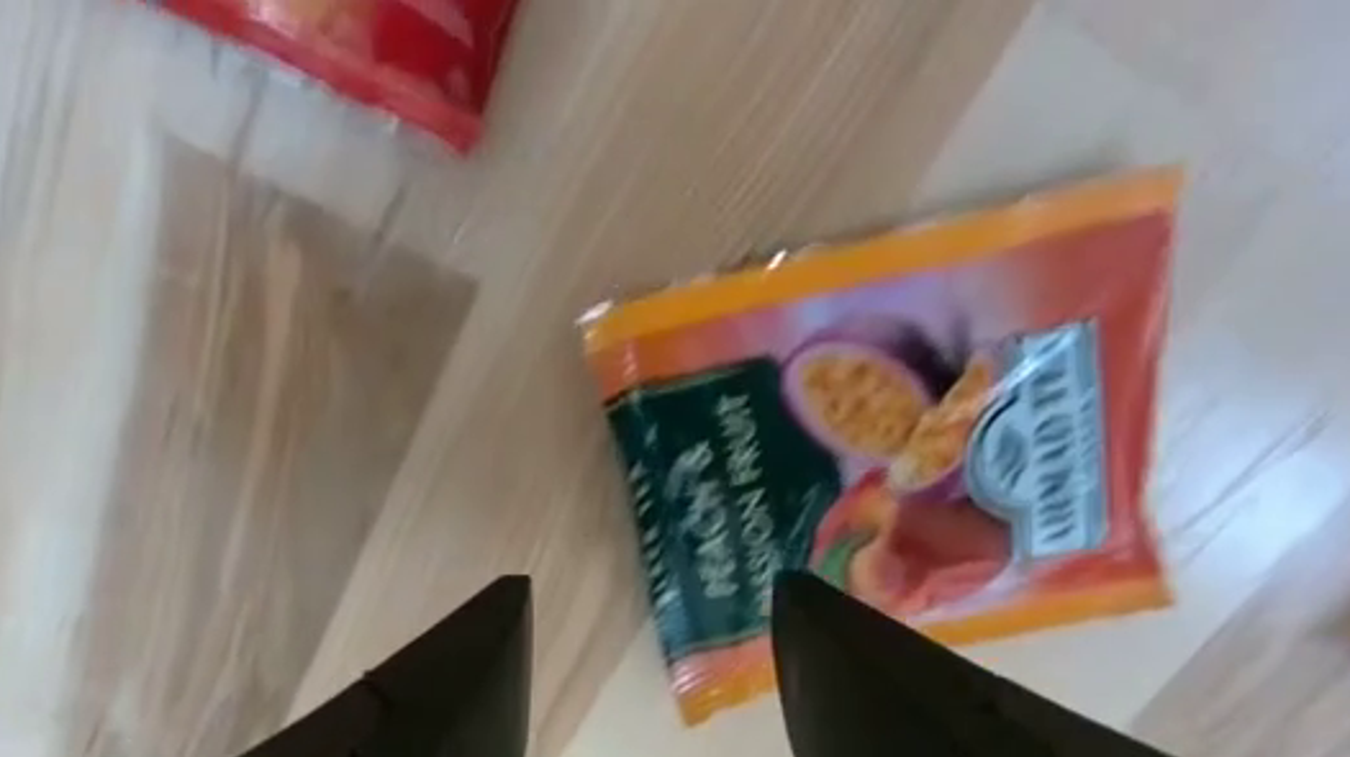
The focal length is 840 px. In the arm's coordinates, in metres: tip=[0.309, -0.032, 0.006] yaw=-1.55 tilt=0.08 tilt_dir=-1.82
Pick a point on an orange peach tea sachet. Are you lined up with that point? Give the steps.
Orange peach tea sachet: pixel (881, 393)
Going straight down, the gripper lands at: (646, 572)
Error right in the image ≈ 0.032 m
Error up in the image ≈ 0.027 m
Image right, in the arm's axes = (cos(yaw), sin(yaw)) = (cos(-1.55), sin(-1.55)) = (0.021, -1.000)
Image up, in the arm's axes = (-sin(yaw), cos(yaw)) = (1.000, 0.021)
Move = error right × image right + error up × image up = 0.032 × (0.021, -1.000) + 0.027 × (1.000, 0.021) = (0.028, -0.031) m
New position = tip + move = (0.309, -0.032) + (0.028, -0.031) = (0.337, -0.063) m
Length of the move = √(0.028² + (-0.031)²) = 0.042 m
Lined up (within 0.02 m)? 0.042 ≥ 0.02, so no
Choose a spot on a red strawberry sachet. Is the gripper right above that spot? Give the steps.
Red strawberry sachet: pixel (404, 52)
Going straight down, the gripper lands at: (646, 572)
Error right in the image ≈ -0.028 m
Error up in the image ≈ 0.068 m
Image right, in the arm's axes = (cos(yaw), sin(yaw)) = (cos(-1.55), sin(-1.55)) = (0.021, -1.000)
Image up, in the arm's axes = (-sin(yaw), cos(yaw)) = (1.000, 0.021)
Move = error right × image right + error up × image up = -0.028 × (0.021, -1.000) + 0.068 × (1.000, 0.021) = (0.067, 0.029) m
New position = tip + move = (0.309, -0.032) + (0.067, 0.029) = (0.376, -0.003) m
Length of the move = √(0.067² + 0.029²) = 0.073 m
Lined up (within 0.02 m)? 0.073 ≥ 0.02, so no
